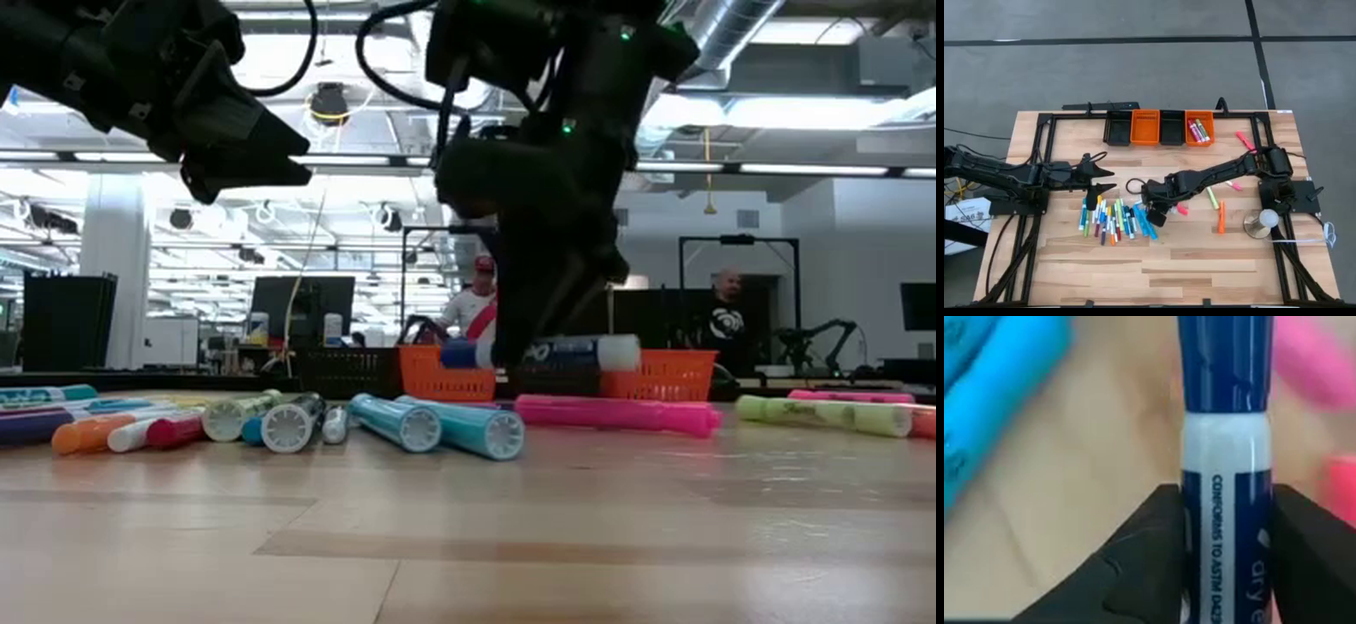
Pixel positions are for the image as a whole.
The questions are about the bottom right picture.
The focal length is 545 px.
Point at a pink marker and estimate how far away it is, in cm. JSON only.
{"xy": [1315, 353], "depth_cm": 13.6}
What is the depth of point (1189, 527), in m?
0.093
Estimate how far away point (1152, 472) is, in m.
0.148
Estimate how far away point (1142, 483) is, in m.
0.149
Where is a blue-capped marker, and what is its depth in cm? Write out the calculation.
Position in the image: (1224, 424)
Edges: (1182, 481), (1271, 481)
Size in the image = 1271 - 1182 = 89 px
True size ≈ 1.5 cm
Depth = focal length × true size / size in the image = 545 × 1.5 / 89 = 9.2 cm
